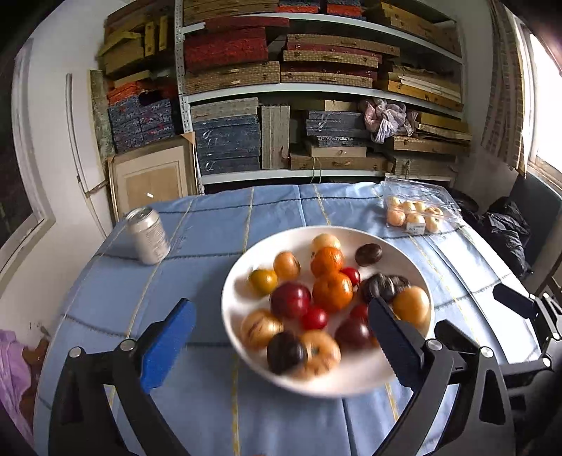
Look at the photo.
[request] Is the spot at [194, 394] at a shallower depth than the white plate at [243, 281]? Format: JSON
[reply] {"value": true}
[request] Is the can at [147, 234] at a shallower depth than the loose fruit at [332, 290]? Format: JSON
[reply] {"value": false}
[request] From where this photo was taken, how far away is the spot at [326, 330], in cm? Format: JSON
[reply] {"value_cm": 22.6}
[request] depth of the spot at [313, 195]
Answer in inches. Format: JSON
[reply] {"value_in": 19.7}
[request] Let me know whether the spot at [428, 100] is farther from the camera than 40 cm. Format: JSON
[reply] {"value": true}
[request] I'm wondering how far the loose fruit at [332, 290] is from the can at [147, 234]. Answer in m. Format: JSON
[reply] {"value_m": 0.289}
